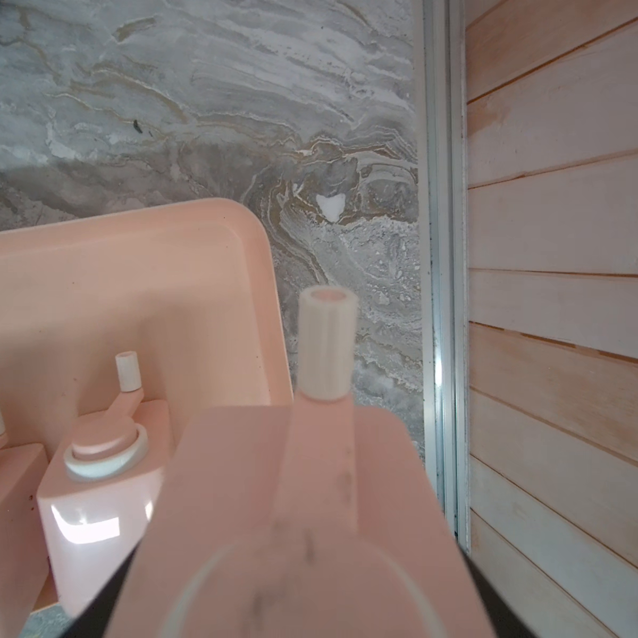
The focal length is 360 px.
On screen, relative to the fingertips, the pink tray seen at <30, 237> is higher.
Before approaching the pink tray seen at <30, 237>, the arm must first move 135 millimeters to the left and 41 millimeters up.
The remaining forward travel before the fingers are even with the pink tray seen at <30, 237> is 111 millimeters.
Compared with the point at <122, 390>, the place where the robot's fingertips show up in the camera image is lower.
